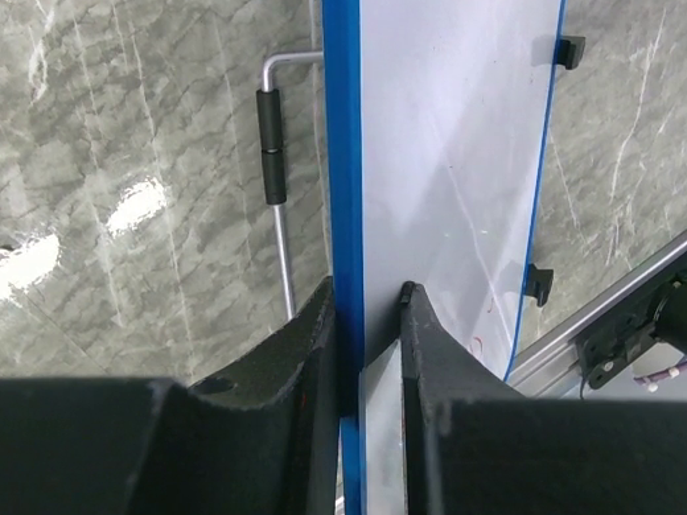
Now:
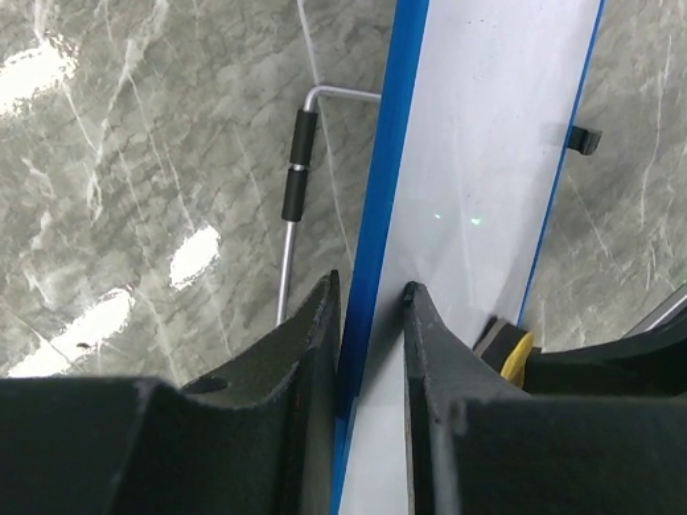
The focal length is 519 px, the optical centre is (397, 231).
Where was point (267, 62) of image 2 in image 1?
out of view
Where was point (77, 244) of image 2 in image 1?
[11, 126]
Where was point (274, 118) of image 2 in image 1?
[259, 16]
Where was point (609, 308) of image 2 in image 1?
[570, 279]
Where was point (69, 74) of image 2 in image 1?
out of view
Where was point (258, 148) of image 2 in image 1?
[237, 48]
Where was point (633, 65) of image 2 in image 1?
[627, 31]
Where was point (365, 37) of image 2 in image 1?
out of view
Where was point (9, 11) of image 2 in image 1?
out of view
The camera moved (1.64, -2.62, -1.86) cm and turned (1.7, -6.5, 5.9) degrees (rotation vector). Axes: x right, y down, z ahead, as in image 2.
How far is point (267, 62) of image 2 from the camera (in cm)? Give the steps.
Same point in image 1: out of view, so can't triangulate
Depth ≈ 24.1 cm
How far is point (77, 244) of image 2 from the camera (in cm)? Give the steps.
Same point in image 1: (11, 126)
Lens distortion: small
Without the rotation = (11, 126) rotated by (-1.7, 6.5, -5.9) degrees = (90, 183)
Disparity in y = 183 − 244 = -61 px
Pixels from centre = 183 − 231 = -48 px
Depth = (focal length × move down − pixels from centre × move ahead) ÷ disparity = (519 × (-2.62) − (-48) × (-1.86)) ÷ (-61) = (-1359.78 − 89.28) ÷ (-61) = -1449.06 ÷ (-61) = 23.8 cm
